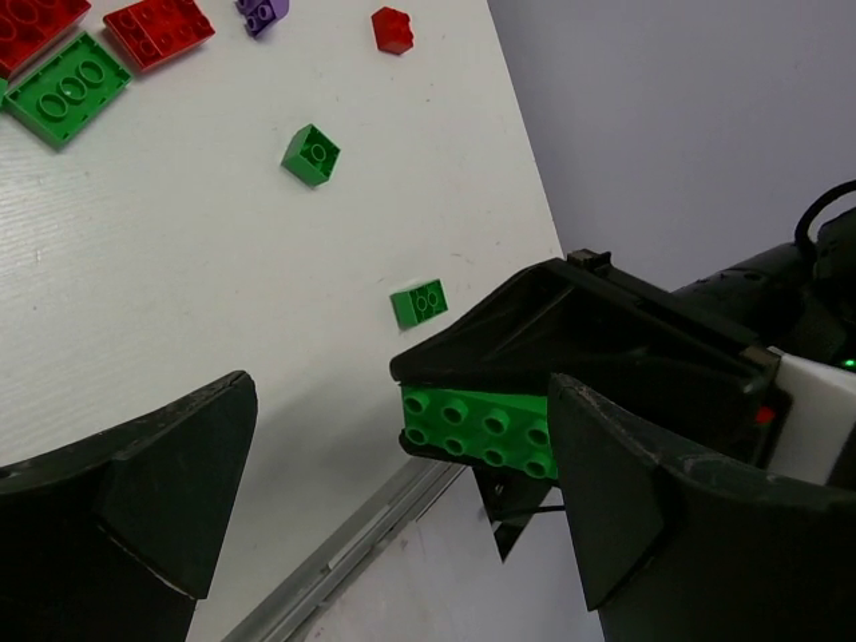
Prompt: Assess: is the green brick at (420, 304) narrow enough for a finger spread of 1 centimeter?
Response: no

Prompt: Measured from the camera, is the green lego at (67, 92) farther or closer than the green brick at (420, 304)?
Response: closer

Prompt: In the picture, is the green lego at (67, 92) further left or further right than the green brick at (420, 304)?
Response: left

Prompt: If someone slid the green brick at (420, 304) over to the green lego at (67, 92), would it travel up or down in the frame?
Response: up

